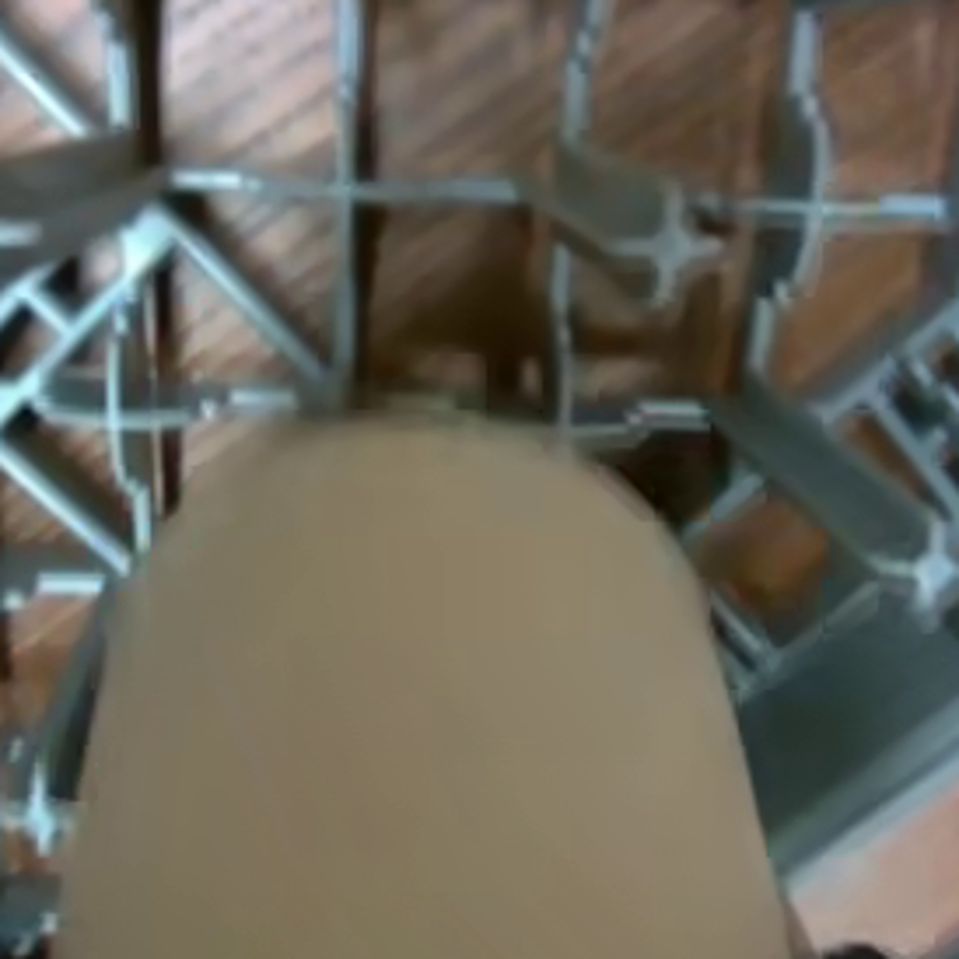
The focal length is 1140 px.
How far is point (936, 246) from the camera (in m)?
0.192
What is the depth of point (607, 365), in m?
0.205
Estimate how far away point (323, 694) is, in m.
0.078
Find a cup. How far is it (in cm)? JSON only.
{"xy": [414, 803], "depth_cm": 7.4}
